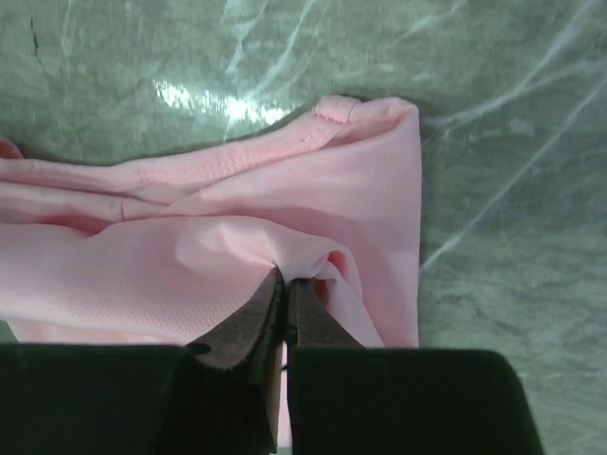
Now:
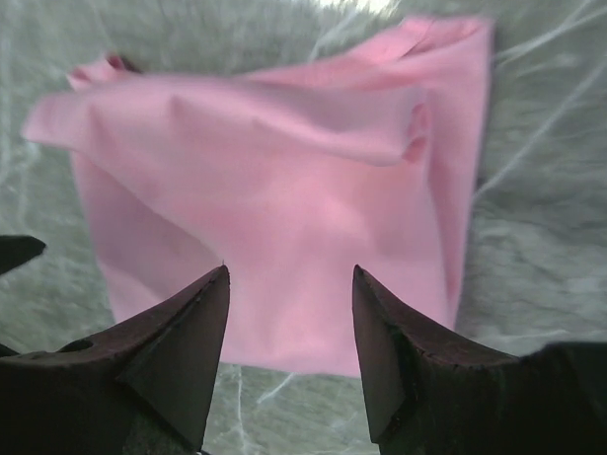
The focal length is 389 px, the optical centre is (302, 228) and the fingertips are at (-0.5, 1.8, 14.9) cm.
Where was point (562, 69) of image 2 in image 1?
[516, 136]
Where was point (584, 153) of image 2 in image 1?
[542, 218]
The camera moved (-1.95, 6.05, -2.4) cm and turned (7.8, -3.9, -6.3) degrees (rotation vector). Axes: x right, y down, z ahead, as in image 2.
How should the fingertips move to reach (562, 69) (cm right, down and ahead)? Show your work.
Same point in image 1: (516, 136)
Lens distortion: small
With the camera's turn undone = (516, 136) rotated by (-7.8, 3.9, 6.3) degrees = (554, 214)
Shift in y = 214 − 69 = 145 px
Pixels from centre = 214 − 228 = -14 px
Depth = (focal length × move down − pixels from centre × move ahead) / shift = (389 × 6.05 − (-14) × (-2.4)) / 145 = (2353.45 − 33.6) / 145 = 2319.85 / 145 = 16.0 cm
Right of the camera = (x − centre x) × depth / focal length = (562 − 302) × 16.0 / 389 = 10.7 cm
Down from the camera = (y − centre y) × depth / focal length = (69 − 228) × 16.0 / 389 = -6.5 cm
From the fingertips = (right, down, depth) − fingertips = (10.7, -6.5, 16.0) − (-0.5, 1.8, 14.9) = (11.2, -8.3, 1.1) cm
Would closing now pinch that exact spot? no
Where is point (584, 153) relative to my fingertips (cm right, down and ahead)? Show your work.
Same point in image 1: (542, 218)
Lens distortion: small
With the camera's turn undone = (542, 218) rotated by (-7.8, 3.9, 6.3) degrees = (580, 301)
Shift in y = 301 − 153 = 148 px
Pixels from centre = 301 − 228 = 73 px
Depth = (focal length × move down − pixels from centre × move ahead) / shift = (389 × 6.05 − 73 × (-2.4)) / 148 = (2353.45 − (-175.2)) / 148 = 2528.65 / 148 = 17.1 cm
Right of the camera ≈ 12.6 cm
Down from the camera ≈ -3.3 cm
From the fingertips = (right, down, depth) − fingertips = (12.6, -3.3, 17.1) − (-0.5, 1.8, 14.9) = (13.1, -5.1, 2.2) cm
Would closing now pinch that exact spot? no
